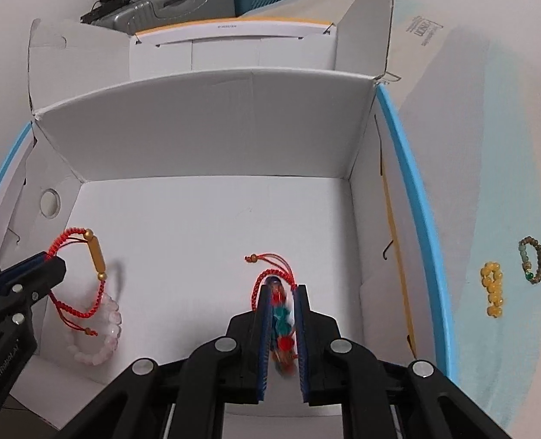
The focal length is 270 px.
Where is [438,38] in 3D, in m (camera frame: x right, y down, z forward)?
(0.524, -0.591, 0.572)

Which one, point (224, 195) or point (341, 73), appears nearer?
point (341, 73)

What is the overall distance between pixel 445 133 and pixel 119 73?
20.73 inches

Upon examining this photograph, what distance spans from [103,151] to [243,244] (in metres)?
0.18

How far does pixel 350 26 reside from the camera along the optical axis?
25.4cm

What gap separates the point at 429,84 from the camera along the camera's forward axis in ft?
1.37

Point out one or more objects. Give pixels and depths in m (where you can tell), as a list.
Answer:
- green-brown bracelet [533, 259]
- multicoloured bead bracelet [282, 328]
- open white cardboard box [209, 129]: 0.220 m
- yellow bead bracelet [492, 289]
- gold tube [97, 257]: 0.169 m
- pale pink bead bracelet [99, 340]

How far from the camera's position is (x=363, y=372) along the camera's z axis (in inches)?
2.36

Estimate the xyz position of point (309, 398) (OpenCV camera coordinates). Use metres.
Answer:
(0.010, 0.049, 0.060)

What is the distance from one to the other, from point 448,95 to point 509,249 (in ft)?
1.13

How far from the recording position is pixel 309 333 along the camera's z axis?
82mm

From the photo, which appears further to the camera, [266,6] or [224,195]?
[266,6]

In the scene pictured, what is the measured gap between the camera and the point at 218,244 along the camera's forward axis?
0.23m

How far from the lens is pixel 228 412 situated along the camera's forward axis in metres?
0.16

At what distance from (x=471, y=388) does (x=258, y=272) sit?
23.2 cm

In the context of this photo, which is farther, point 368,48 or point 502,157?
point 502,157

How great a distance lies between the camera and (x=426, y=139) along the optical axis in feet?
1.03

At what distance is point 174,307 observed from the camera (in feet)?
0.68
